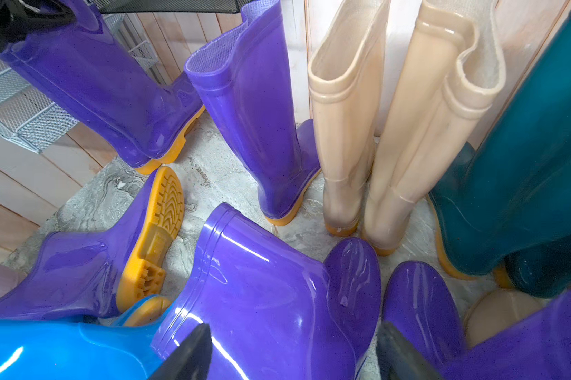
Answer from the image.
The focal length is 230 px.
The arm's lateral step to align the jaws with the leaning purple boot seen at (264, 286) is 2.8 cm to the left.
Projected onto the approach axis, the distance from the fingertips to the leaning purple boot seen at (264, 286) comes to 8.8 cm.
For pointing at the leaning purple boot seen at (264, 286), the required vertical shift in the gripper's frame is down.
